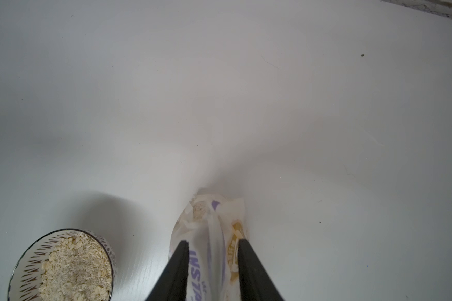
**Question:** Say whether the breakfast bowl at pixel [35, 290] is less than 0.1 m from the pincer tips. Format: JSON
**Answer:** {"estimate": false}

